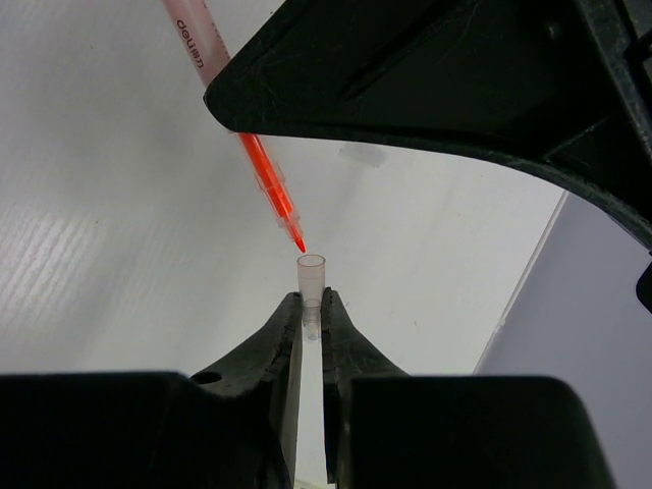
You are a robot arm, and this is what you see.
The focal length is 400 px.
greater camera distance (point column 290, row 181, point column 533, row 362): point column 533, row 362
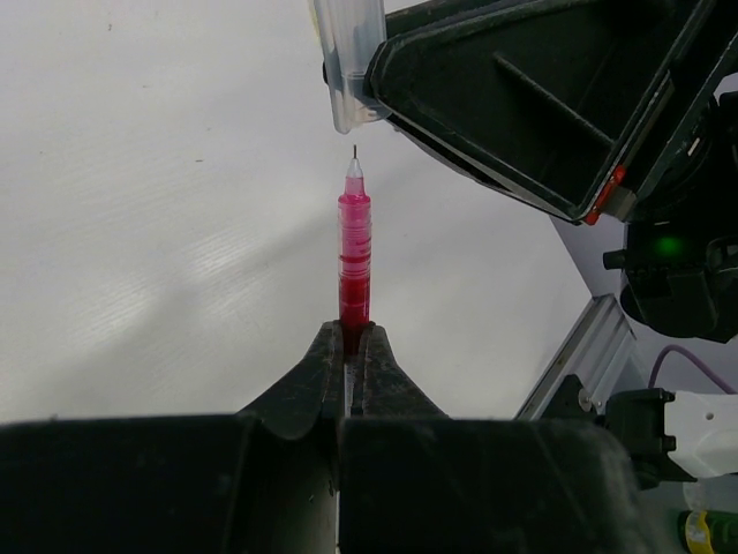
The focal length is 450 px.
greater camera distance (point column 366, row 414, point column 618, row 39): point column 618, row 39
